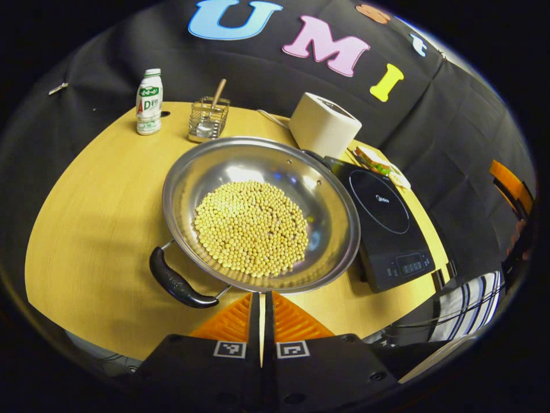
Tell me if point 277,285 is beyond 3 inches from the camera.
Yes.
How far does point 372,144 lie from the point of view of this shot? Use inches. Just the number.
31.4
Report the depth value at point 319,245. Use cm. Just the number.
26.7
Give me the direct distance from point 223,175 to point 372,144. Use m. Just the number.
0.834
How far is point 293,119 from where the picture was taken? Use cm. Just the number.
53.9
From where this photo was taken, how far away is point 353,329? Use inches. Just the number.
8.2
